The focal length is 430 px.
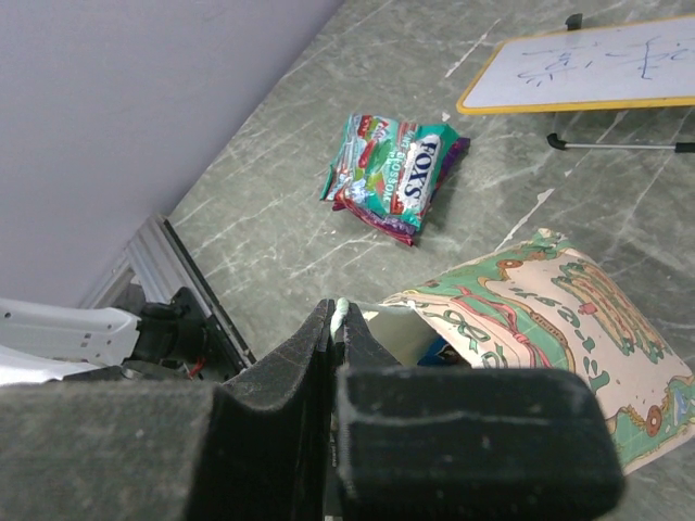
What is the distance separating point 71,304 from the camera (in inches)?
32.62

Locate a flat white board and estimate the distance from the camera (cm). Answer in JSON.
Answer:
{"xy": [576, 66], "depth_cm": 42.5}

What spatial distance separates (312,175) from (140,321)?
31.8 cm

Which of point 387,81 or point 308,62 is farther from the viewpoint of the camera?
point 308,62

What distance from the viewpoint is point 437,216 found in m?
0.547

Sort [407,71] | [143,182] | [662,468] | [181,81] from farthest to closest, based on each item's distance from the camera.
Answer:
[143,182], [181,81], [407,71], [662,468]

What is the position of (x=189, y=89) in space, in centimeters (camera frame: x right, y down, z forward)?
(-27.6, -27.9, 70.5)

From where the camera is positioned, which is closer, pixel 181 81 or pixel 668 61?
pixel 668 61

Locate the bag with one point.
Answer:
(564,315)

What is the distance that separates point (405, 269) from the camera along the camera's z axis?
1.797 ft

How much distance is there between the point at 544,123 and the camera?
515 millimetres

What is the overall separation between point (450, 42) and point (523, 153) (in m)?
0.217

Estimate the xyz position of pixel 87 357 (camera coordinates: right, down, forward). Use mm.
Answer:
(-307, 115, 483)

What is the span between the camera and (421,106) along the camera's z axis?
1.983 ft

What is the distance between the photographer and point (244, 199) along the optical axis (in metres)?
0.718

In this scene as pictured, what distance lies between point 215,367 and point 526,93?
545 mm

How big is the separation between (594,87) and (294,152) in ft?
1.459

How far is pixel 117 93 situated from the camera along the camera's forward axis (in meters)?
0.642

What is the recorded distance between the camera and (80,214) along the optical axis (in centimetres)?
72.6
